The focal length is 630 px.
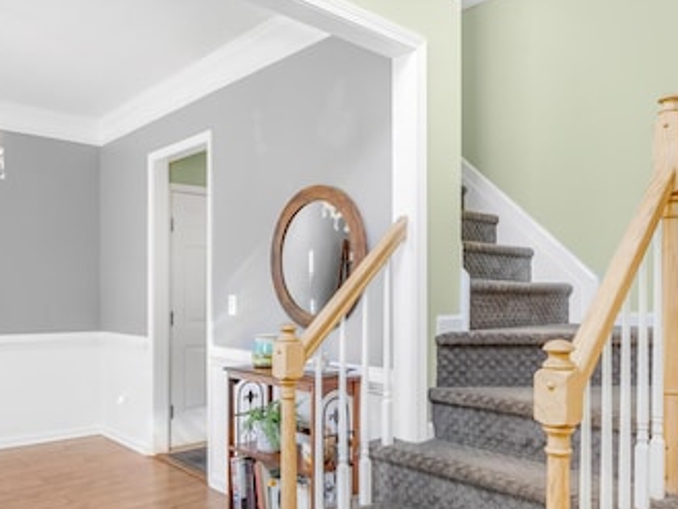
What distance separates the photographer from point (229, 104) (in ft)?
13.0

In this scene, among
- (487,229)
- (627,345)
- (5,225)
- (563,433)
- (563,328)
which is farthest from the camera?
(5,225)

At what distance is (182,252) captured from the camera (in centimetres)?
493

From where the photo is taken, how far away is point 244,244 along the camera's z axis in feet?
12.4

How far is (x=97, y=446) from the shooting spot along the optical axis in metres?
4.91

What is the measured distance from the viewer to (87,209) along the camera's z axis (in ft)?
17.9

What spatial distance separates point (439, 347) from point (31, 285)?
389 centimetres

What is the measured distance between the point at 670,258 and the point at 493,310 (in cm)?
115

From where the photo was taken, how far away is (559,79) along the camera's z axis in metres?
3.13

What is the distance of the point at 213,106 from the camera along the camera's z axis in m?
4.12

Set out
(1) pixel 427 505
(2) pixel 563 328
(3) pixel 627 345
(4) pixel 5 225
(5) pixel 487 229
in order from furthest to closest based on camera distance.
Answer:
(4) pixel 5 225
(5) pixel 487 229
(2) pixel 563 328
(1) pixel 427 505
(3) pixel 627 345

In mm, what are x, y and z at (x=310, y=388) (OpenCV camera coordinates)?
(-127, 612, 2803)

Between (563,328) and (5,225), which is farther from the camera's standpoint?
(5,225)

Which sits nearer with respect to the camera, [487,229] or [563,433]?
[563,433]

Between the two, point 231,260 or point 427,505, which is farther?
point 231,260

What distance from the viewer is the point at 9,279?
502 centimetres

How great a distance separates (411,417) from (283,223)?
1415 mm

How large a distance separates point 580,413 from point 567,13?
2.44m

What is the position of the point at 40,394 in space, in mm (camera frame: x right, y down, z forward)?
(-2398, 1141, 5079)

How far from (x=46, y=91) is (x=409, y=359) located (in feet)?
12.0

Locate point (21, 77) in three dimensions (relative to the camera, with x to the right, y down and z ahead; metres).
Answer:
(-2.12, -1.18, 4.41)

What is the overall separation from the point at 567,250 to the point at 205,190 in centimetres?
303

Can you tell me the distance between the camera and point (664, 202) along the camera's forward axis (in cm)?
168
